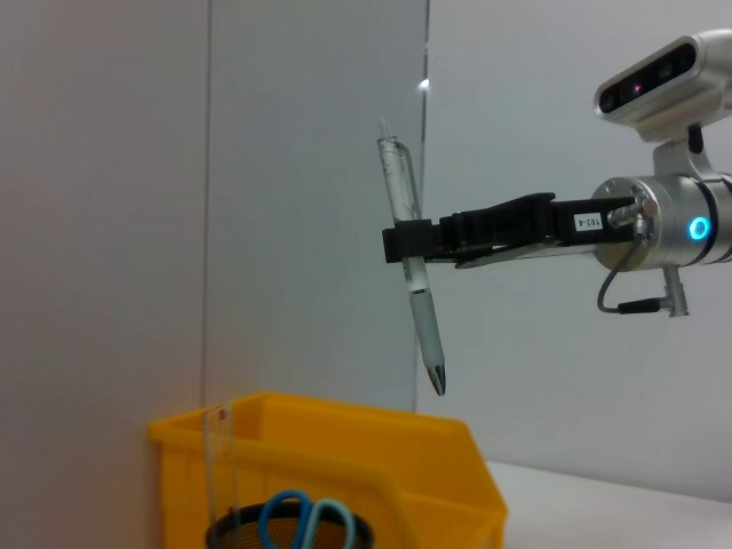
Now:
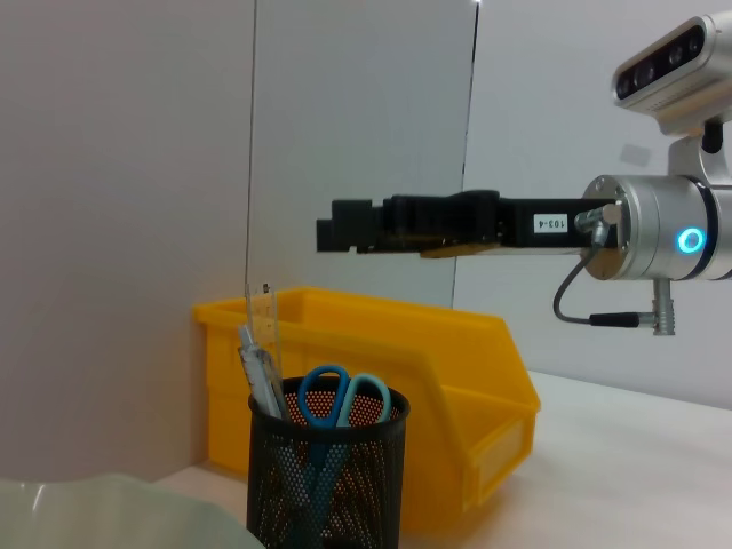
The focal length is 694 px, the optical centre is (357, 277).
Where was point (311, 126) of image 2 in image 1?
[269, 231]
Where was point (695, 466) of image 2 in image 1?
out of view
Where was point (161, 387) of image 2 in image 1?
[114, 512]
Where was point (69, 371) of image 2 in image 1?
[15, 504]
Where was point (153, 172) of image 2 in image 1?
[108, 289]
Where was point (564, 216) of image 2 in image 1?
moved
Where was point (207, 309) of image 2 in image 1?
[163, 426]
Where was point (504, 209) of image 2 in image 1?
moved
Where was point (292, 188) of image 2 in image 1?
[251, 293]
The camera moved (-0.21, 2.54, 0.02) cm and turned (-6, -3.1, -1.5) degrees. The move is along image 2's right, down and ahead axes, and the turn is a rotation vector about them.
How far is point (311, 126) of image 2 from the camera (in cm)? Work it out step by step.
Match in image 1: (269, 231)
Lens distortion: small
Corrected for the turn = (269, 231) rotated by (6, 3.1, 1.5) degrees = (308, 156)
Disparity in y = 156 - 126 = 30 px
Pixels from centre = 156 - 277 = -121 px
Depth = (focal length × move down - pixels from centre × move ahead) / disparity = (694 × 2.54 - (-121) × 0.02) / 30 = (1762.76 - (-2.42)) / 30 = 1765.18 / 30 = 58.8 cm
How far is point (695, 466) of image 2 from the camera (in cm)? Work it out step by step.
Match in image 1: out of view, so can't triangulate
Depth ≈ 58.4 cm
